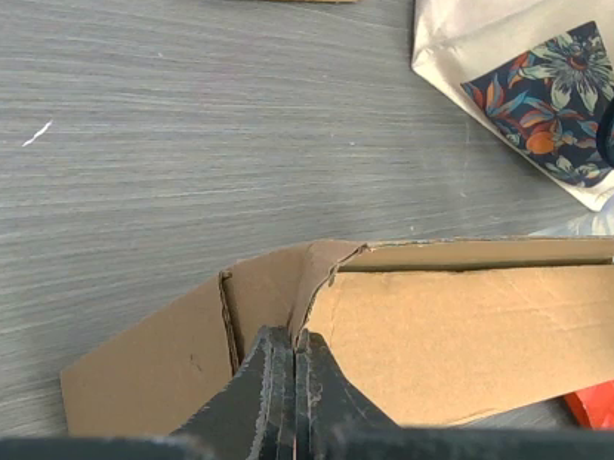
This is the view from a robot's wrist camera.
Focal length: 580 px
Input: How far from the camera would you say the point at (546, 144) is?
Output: 24.4 inches
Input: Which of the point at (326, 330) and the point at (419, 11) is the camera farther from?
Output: The point at (419, 11)
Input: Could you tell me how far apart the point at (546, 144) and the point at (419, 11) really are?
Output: 7.6 inches
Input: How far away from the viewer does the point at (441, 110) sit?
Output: 24.0 inches
